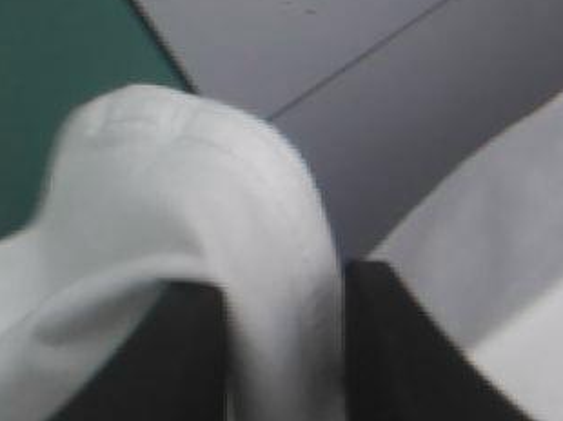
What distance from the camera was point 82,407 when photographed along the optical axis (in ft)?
0.283

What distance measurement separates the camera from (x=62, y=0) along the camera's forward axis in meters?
0.232

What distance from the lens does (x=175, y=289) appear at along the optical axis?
4.34 inches

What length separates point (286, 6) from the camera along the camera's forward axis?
251 millimetres

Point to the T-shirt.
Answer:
(184, 169)

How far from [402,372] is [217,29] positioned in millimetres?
169

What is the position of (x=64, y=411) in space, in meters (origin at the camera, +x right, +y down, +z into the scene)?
(-0.020, 0.018, 0.086)

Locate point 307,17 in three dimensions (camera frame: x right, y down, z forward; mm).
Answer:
(8, -55, 253)

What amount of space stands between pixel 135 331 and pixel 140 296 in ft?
0.123

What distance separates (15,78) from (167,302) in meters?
0.140

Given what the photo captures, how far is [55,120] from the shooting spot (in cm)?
23.1

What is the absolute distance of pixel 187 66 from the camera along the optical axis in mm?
242

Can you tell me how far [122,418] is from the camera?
0.084 metres

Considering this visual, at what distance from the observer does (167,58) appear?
244mm
